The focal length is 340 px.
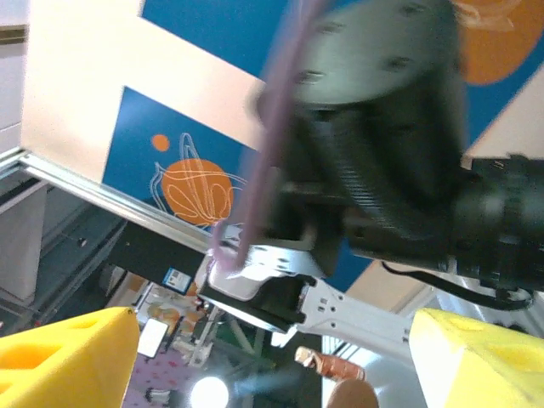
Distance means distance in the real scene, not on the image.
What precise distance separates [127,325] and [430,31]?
12.0cm

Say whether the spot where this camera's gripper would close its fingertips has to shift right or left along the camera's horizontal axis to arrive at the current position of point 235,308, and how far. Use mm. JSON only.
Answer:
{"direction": "left", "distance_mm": 42}

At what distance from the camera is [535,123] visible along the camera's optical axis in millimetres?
554

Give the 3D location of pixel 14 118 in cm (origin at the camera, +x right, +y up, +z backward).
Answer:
(-230.6, 76.9, -297.4)

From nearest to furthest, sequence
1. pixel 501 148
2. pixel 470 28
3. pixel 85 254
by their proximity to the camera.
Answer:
1. pixel 470 28
2. pixel 501 148
3. pixel 85 254

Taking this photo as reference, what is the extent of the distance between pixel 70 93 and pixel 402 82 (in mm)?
714

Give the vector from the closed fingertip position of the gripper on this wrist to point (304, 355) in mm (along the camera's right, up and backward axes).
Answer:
(79, -321, -683)

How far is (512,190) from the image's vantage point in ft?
0.434

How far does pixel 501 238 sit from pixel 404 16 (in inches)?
3.59

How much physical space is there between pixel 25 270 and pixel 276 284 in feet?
15.901

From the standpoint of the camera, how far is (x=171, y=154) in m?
0.674

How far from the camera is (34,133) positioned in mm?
690

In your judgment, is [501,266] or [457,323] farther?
[501,266]

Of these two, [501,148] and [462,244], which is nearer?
[462,244]

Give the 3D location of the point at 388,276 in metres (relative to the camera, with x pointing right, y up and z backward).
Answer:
(0.267, -0.165, -0.755)

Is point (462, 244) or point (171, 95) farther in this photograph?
point (171, 95)

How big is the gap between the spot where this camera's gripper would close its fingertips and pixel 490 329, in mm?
53

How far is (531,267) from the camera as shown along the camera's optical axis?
12.7 centimetres

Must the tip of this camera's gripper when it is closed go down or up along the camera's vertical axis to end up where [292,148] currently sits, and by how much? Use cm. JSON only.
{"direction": "up", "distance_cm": 5.6}

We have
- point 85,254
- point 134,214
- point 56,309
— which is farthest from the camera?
point 85,254

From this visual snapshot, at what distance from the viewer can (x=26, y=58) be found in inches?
24.19

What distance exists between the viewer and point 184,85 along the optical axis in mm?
602

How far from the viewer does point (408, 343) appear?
0.395 metres

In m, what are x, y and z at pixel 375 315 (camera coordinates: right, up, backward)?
(0.130, -0.138, -0.412)

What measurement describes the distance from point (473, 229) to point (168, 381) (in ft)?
13.549

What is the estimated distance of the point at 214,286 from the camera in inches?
14.97

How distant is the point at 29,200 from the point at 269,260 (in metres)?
4.491
